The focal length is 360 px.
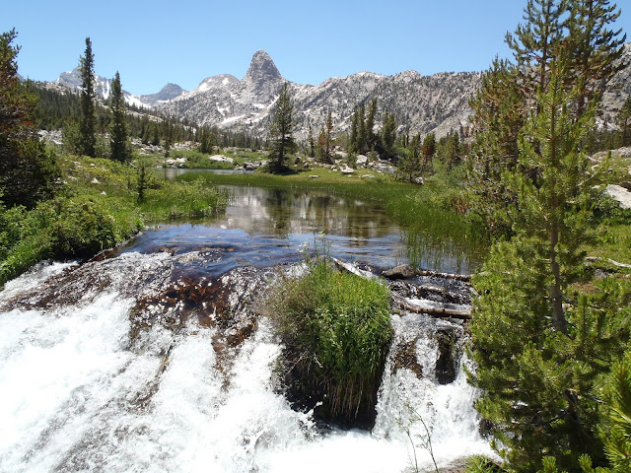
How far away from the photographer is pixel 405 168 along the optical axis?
52219 millimetres

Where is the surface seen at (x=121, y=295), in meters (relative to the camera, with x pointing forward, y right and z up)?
(9.05, -4.90, -1.48)

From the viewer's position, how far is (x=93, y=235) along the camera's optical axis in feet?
40.0

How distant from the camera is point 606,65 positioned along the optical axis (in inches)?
722

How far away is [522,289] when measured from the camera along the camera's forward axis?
354cm

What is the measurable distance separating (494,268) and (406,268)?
6461 millimetres

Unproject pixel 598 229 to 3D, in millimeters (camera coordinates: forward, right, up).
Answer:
(3143, 2486, 65)

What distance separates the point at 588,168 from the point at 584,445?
2.48m

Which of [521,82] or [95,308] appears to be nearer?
[95,308]

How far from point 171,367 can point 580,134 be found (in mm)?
7250

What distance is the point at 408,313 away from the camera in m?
7.24

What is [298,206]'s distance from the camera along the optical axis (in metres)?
28.4

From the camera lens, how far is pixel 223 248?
1316 cm

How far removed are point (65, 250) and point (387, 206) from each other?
21.2m

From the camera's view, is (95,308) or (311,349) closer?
(311,349)

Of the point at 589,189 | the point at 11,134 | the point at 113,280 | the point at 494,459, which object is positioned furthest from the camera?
the point at 11,134

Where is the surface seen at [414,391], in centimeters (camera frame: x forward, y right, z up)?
(592, 164, -256)

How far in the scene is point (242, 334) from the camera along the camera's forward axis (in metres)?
7.73

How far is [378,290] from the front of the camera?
7.11 metres

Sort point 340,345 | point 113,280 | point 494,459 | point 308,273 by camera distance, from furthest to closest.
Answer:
point 113,280, point 308,273, point 340,345, point 494,459

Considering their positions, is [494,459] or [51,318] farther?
[51,318]

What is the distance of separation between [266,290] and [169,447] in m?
3.56

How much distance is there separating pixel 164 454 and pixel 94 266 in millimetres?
7368
